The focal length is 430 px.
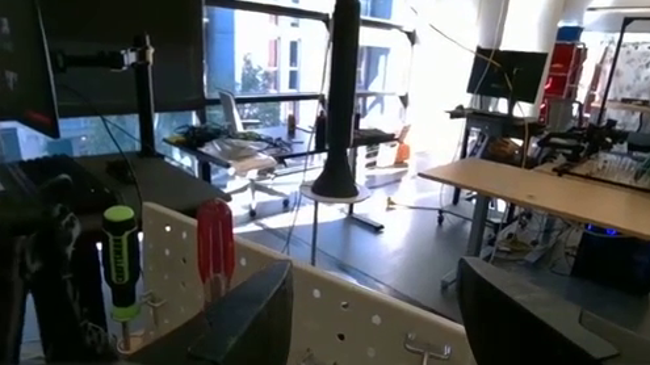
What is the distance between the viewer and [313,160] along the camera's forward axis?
9.066 feet

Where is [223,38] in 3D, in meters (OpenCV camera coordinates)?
(-0.857, -1.218, 3.689)

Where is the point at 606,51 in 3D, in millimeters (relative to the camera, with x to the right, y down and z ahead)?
(2956, -1373, 4395)

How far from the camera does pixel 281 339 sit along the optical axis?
0.289 ft

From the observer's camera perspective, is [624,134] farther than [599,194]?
Yes

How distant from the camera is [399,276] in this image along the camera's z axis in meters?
2.717

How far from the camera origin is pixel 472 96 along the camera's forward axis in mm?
3383

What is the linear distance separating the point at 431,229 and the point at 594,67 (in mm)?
2776

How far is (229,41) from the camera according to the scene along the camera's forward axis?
371.7 cm

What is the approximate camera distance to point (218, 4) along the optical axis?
141.24 inches

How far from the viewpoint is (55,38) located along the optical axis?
2827 mm

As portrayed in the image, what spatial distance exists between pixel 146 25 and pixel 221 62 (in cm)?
67.3

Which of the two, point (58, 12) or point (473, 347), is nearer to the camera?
point (473, 347)

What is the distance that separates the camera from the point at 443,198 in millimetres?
3875

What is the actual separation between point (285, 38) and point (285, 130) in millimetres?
1288

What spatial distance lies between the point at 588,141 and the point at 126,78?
3.428m

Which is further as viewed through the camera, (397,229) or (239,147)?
(397,229)
